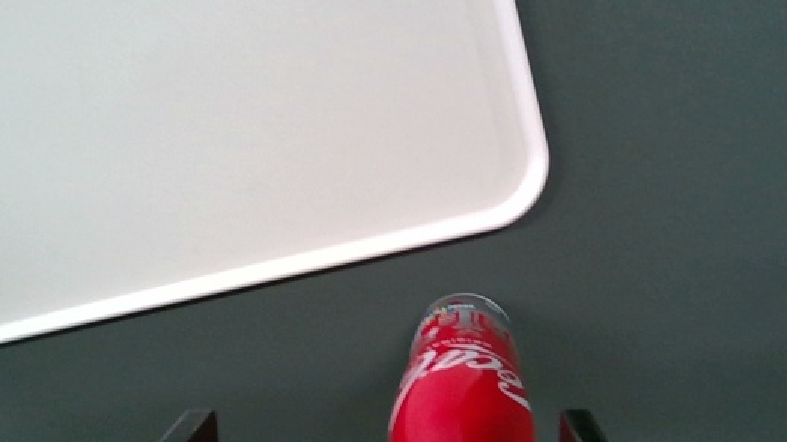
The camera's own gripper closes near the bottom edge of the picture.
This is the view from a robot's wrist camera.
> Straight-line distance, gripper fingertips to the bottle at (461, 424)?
Estimated at 30 millimetres.
